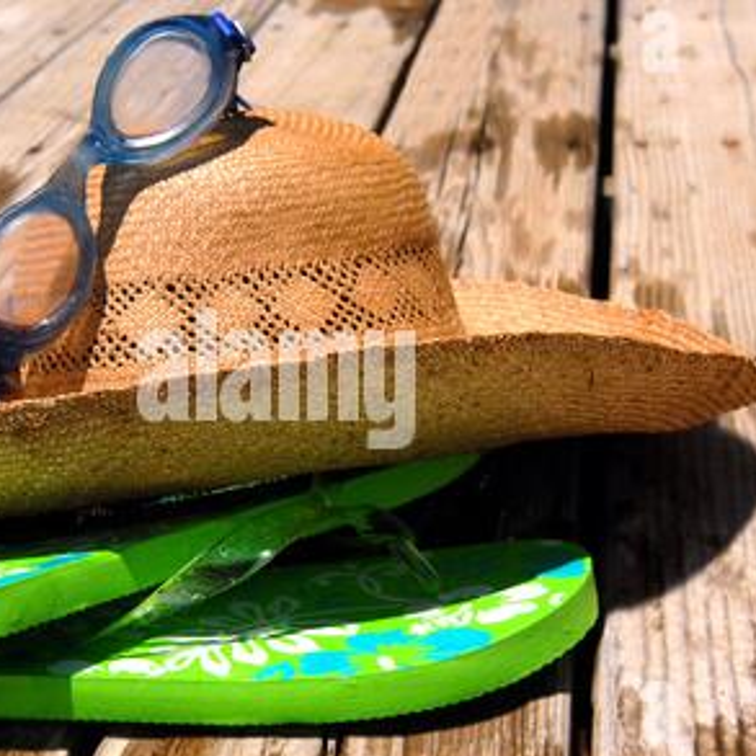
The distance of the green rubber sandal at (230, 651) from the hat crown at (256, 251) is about 132 mm.
